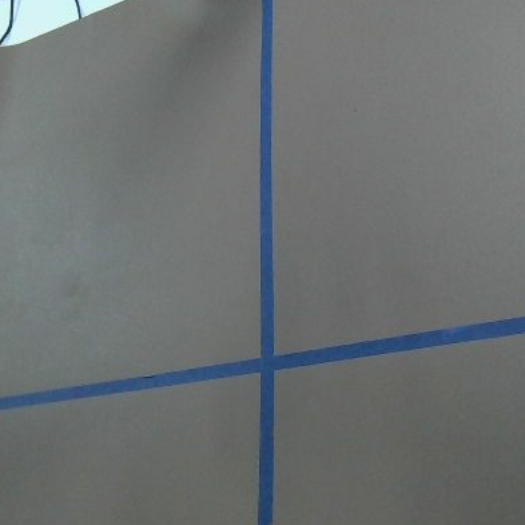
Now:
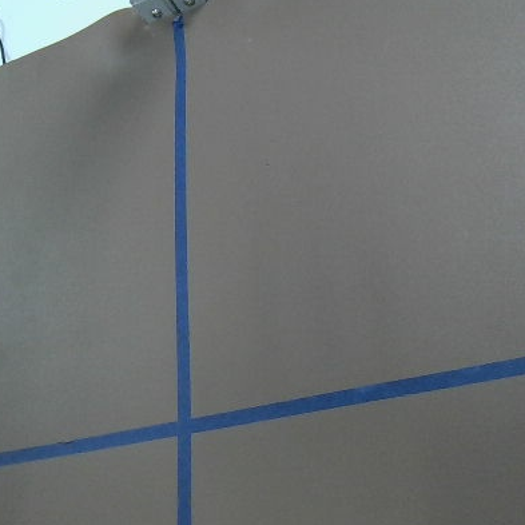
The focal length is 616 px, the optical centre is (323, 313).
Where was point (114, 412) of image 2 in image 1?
[196, 348]
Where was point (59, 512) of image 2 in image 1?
[140, 442]
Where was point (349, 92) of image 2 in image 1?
[442, 39]
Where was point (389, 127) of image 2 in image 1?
[484, 73]
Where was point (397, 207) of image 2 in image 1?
[491, 152]
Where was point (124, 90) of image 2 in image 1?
[209, 38]
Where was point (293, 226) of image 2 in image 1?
[381, 171]
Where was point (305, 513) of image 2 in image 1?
[390, 450]
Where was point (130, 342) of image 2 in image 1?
[213, 282]
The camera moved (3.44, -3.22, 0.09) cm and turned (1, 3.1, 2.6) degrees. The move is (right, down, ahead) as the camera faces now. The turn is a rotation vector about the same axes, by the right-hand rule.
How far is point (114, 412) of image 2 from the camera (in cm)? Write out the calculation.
In image 1: (196, 348)
Lens distortion: small
Without the rotation = (196, 348) rotated by (-1, -3.1, -2.6) degrees = (163, 366)
Parallax in x = 163 - 114 = 49 px
Pixels from centre = 163 - 323 = -160 px
Depth = (focal length * move right - pixels from centre * move ahead) / parallax = (616 * 3.44 - (-160) * 0.09) / 49 = (2119.04 - (-14.4)) / 49 = 2133.44 / 49 = 43.5 cm
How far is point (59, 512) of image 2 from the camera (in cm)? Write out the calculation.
In image 1: (140, 442)
Lens distortion: small
Without the rotation = (140, 442) rotated by (-1, -3.1, -2.6) degrees = (109, 465)
Parallax in x = 109 - 59 = 50 px
Pixels from centre = 109 - 323 = -214 px
Depth = (focal length * move right - pixels from centre * move ahead) / parallax = (616 * 3.44 - (-214) * 0.09) / 50 = (2119.04 - (-19.26)) / 50 = 2138.3 / 50 = 42.8 cm
